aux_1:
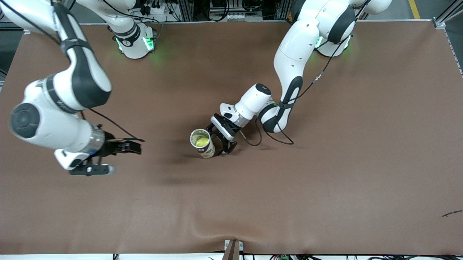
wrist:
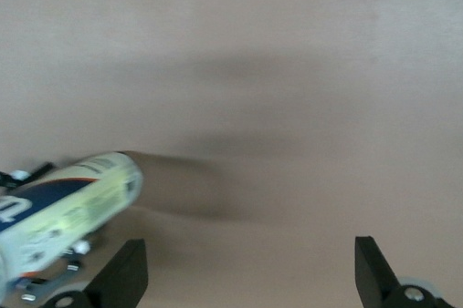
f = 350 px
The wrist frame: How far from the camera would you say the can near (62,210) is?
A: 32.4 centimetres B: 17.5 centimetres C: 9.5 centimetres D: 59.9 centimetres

A

